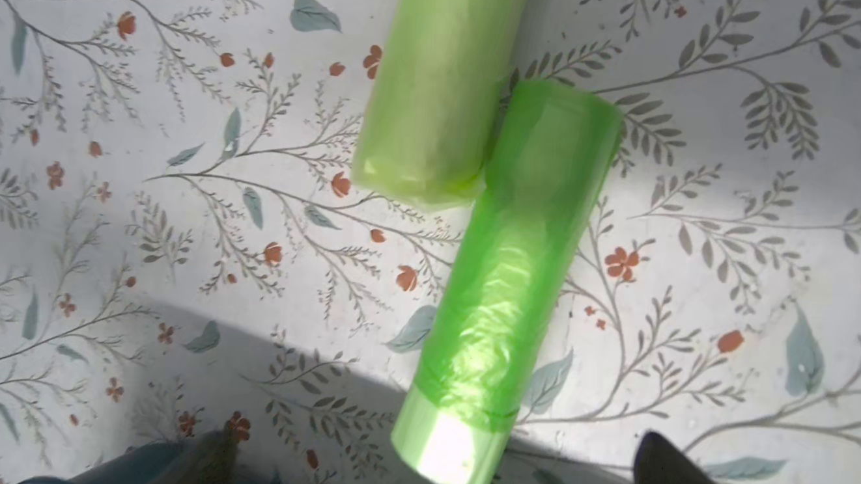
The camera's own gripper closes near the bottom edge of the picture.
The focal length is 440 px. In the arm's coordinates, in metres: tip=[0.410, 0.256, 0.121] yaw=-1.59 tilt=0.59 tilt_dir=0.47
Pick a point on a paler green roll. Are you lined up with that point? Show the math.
Paler green roll: at (441, 79)
Going straight down, the gripper lands at: (495, 369)
Error right in the picture ≈ -0.017 m
Error up in the picture ≈ 0.097 m
Picture right, in the arm's axes = (cos(yaw), sin(yaw)) = (cos(-1.59), sin(-1.59)) = (-0.019, -1.000)
Picture up, in the arm's axes = (-sin(yaw), cos(yaw)) = (1.000, -0.019)
Move = error right · picture right + error up · picture up = -0.017 · (-0.019, -1.000) + 0.097 · (1.000, -0.019) = (0.097, 0.015) m
Target = tip + move = (0.410, 0.256) + (0.097, 0.015) = (0.507, 0.271) m
Length of the move = √(0.097² + 0.015²) = 0.098 m
Lined up (within 0.02 m)? 0.098 ≥ 0.02, so no
